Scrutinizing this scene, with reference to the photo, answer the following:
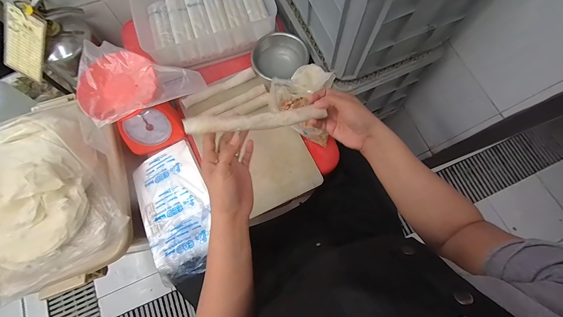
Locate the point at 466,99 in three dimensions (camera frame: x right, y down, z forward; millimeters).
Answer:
(535, -170, 693)

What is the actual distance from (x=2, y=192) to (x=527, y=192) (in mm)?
1984

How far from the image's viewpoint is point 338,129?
44.0 cm

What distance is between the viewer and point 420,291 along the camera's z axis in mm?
242

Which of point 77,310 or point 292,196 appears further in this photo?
point 77,310

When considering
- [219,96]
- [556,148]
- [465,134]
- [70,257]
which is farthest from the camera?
[556,148]

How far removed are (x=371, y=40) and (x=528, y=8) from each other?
50.0cm

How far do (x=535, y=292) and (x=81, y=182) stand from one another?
751 mm

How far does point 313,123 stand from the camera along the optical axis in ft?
1.415

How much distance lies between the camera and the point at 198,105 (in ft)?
2.193

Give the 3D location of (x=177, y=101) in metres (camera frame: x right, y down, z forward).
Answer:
(-0.286, -0.157, 0.660)

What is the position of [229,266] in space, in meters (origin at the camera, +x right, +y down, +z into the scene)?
(-0.077, 0.159, 0.353)

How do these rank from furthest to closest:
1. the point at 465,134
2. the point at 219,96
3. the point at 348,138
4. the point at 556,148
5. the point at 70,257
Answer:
1. the point at 556,148
2. the point at 465,134
3. the point at 219,96
4. the point at 70,257
5. the point at 348,138

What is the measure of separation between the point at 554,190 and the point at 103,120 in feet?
6.039

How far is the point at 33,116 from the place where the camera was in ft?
1.804

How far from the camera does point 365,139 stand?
0.411m

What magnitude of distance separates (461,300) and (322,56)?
60.3cm

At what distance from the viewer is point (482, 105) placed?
657 millimetres

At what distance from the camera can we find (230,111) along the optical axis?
646 mm

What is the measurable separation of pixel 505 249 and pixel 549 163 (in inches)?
56.28

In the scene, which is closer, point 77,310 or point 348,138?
point 348,138

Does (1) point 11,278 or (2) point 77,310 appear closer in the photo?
(1) point 11,278

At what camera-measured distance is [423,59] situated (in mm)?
666
